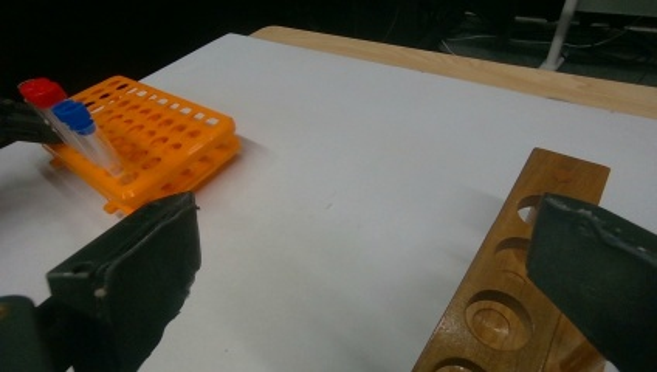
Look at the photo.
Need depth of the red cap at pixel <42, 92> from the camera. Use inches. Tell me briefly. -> Maybe 9.6 inches.
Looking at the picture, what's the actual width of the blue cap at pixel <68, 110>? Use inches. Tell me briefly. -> Best guess: 0.7 inches.
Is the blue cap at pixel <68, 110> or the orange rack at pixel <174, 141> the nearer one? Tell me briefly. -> Should be the blue cap.
